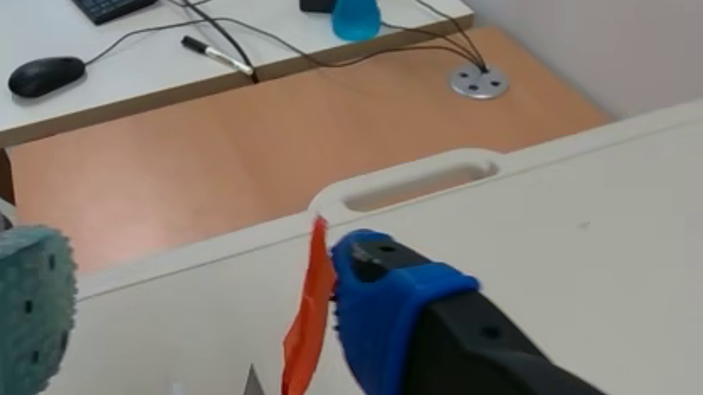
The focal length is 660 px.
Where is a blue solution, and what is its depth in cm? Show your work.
Pixel: (357, 15)
Opposite edges: (335, 6), (377, 6)
Size in the image = 377 − 335 = 42 px
True size ≈ 5.8 cm
Distance = focal length × true size ÷ size in the image = 660 × 5.8 ÷ 42 = 91.1 cm
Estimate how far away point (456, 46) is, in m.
0.906
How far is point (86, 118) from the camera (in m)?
0.856
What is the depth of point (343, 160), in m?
0.761
